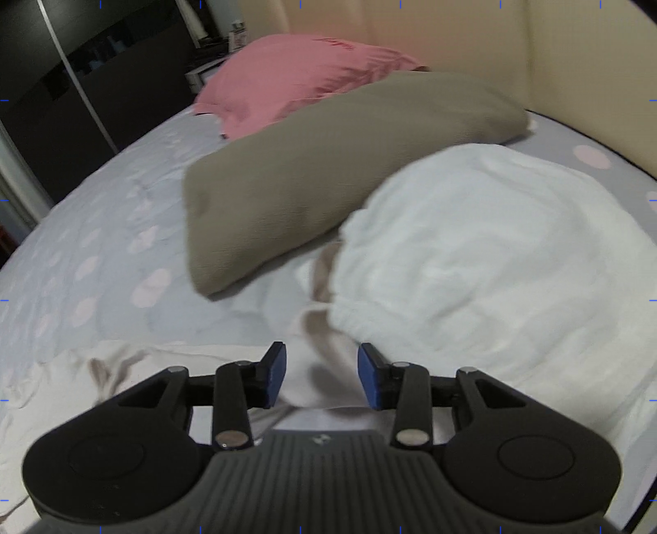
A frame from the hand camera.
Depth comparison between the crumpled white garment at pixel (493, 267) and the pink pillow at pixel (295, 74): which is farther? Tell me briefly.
I'd go with the pink pillow.
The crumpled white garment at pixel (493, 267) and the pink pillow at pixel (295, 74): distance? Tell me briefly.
My estimate is 58.6 cm.
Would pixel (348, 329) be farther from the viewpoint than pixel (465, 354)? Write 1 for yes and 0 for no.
1
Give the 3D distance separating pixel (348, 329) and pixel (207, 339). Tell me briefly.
I get 18.5 cm.
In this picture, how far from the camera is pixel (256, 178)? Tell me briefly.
Around 34.3 cm.
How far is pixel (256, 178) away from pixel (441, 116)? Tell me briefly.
I'd say 25.1 cm.
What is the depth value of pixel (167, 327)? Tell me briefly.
30.6 cm from the camera.
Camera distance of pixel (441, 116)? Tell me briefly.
33.8 cm, roughly.
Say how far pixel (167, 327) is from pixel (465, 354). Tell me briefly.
Straight line: 30.1 cm.
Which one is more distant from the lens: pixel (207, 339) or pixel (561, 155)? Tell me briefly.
Pixel (561, 155), it's more distant.
